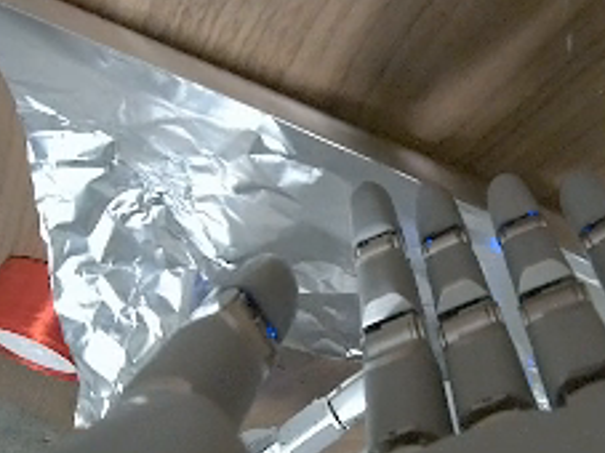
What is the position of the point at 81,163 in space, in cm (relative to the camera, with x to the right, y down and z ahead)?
(-7.6, -2.0, 23.4)

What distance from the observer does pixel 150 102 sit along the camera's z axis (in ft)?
0.707

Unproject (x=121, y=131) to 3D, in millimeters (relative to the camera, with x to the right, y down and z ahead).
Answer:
(-60, -29, 224)

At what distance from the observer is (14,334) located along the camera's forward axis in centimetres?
41.9

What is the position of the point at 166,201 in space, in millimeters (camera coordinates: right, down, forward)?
(-47, -8, 231)

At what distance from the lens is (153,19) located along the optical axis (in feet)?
0.729

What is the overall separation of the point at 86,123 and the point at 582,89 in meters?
0.168

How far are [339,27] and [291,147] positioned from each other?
0.039 meters

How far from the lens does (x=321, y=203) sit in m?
0.214

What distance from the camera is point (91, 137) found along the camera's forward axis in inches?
8.99

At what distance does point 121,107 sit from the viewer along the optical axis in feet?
0.722

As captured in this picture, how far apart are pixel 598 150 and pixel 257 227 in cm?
12.4

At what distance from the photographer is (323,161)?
0.676ft

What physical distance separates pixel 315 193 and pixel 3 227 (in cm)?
27.0

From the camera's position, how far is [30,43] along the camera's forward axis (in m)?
0.224

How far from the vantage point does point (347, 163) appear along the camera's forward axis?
204 mm
